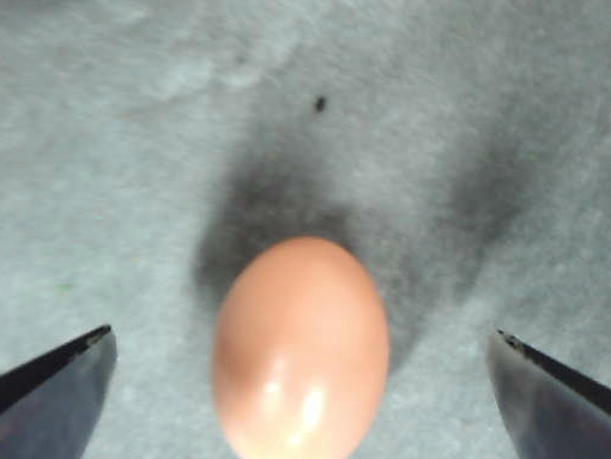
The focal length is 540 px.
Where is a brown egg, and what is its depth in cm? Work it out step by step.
Pixel: (301, 333)
Edge pixels: (213, 358), (387, 358)
Size in the image = 387 − 213 = 174 px
Real size ≈ 4.1 cm
Distance from the camera = focal length × real size / size in the image = 540 × 4.1 / 174 = 12.7 cm
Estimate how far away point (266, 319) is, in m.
0.12
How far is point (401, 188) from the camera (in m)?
0.14
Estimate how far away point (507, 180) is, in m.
0.14
